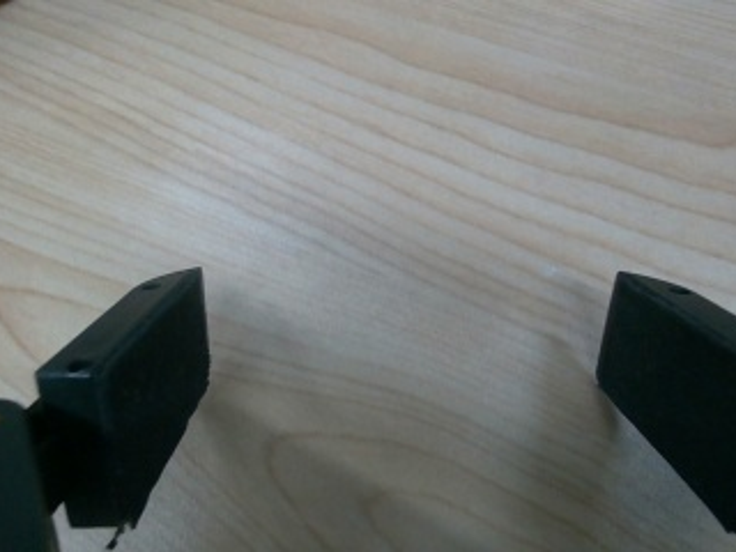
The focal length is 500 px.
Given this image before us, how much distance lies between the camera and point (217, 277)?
0.116 metres

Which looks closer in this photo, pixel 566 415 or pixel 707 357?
pixel 707 357

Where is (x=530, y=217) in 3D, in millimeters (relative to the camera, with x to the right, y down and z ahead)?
(39, -14, 123)

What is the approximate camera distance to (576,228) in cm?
12.2

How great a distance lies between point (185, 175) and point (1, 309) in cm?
5.3

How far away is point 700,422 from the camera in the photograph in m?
0.071

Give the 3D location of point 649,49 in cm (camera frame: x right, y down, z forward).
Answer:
(8.4, -6.8, 15.0)

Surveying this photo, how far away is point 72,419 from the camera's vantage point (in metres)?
0.061

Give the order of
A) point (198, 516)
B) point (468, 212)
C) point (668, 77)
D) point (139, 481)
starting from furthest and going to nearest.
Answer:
point (668, 77), point (468, 212), point (198, 516), point (139, 481)

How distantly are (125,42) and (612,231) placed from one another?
0.151 m

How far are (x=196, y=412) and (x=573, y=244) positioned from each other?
93 millimetres

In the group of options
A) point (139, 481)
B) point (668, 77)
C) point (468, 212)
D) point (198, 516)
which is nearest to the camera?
point (139, 481)

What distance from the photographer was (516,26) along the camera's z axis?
0.509 ft

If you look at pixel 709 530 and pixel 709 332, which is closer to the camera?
pixel 709 332

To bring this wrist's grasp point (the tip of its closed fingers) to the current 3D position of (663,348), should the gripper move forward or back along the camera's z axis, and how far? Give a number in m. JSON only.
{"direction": "back", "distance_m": 0.035}

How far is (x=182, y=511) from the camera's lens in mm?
94

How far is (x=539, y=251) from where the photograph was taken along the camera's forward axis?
119 mm

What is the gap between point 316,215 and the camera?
123mm

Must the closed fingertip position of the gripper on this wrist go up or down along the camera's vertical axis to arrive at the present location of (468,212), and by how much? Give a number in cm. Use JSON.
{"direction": "up", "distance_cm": 2.2}

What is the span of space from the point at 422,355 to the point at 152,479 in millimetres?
58

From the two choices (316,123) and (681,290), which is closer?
(681,290)

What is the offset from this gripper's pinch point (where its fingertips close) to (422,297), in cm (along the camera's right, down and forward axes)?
(0.7, -0.2, 0.1)

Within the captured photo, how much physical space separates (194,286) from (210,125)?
0.067 meters

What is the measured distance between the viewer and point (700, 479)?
0.071m

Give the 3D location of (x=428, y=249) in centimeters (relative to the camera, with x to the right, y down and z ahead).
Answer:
(1.4, -0.6, 11.9)

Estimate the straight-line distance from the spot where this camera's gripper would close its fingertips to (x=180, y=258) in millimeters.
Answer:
52

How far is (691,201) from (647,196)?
0.011 m
